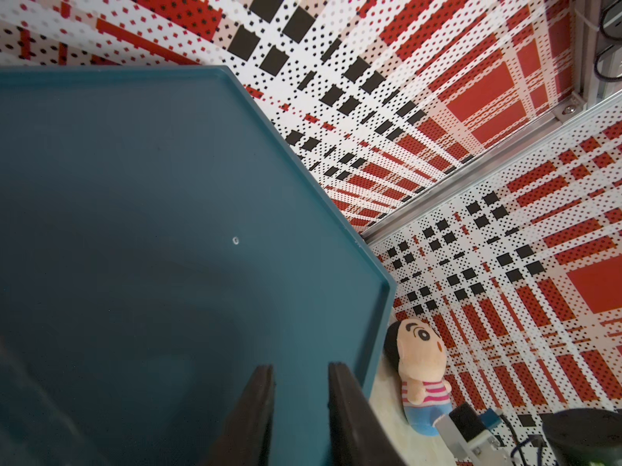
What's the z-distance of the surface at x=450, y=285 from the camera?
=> 59.3 cm
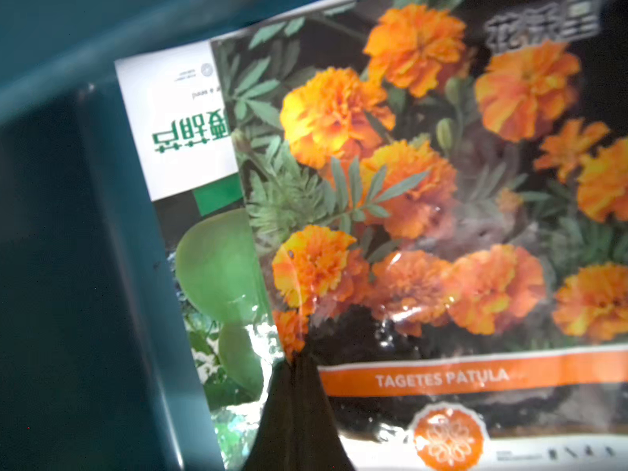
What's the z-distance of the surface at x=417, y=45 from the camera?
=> 9.1 cm
